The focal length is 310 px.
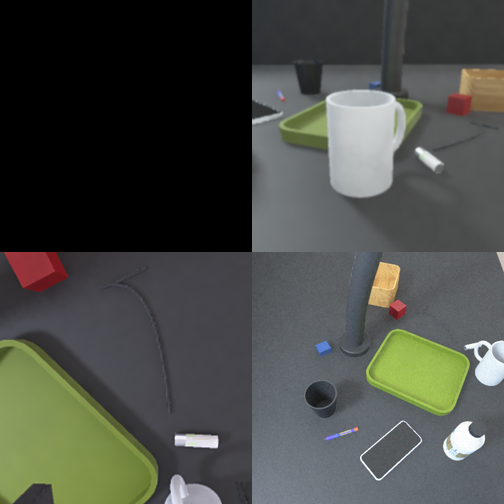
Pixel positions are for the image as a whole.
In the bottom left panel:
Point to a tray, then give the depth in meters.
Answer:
(36, 442), 0.395 meters

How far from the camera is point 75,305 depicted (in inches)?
14.33

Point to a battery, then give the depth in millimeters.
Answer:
(195, 441), 348 millimeters

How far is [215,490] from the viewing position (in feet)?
1.206

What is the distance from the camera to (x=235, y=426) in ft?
1.152

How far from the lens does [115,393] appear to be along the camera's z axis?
1.218ft

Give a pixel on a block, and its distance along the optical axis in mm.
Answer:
[36,264], 327 mm

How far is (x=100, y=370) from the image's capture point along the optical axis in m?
0.370

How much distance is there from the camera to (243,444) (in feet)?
1.157
